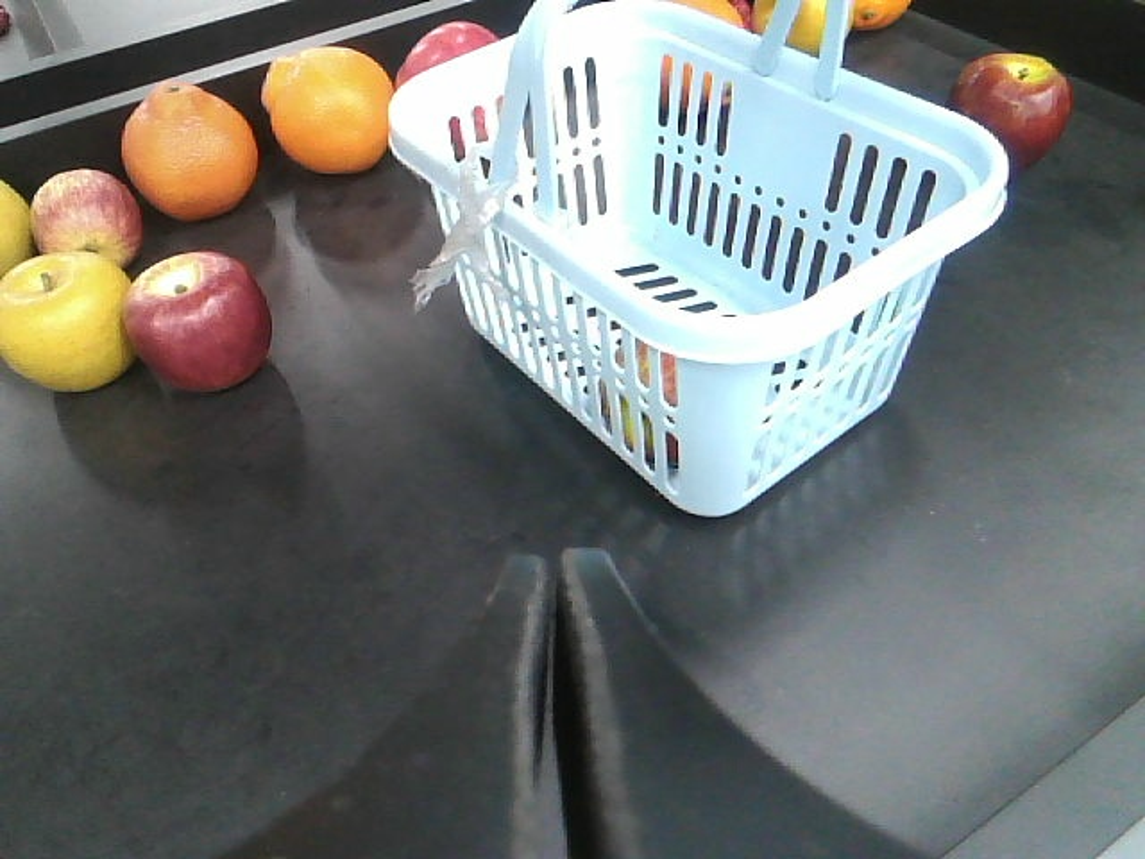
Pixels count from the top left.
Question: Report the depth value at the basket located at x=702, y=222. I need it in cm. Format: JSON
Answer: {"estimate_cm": 56.2}

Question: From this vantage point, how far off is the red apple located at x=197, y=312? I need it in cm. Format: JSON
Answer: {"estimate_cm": 50.0}

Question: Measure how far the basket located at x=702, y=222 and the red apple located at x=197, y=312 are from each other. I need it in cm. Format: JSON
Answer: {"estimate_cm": 30.8}

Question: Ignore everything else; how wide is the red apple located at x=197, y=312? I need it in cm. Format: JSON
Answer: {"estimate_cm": 7.6}

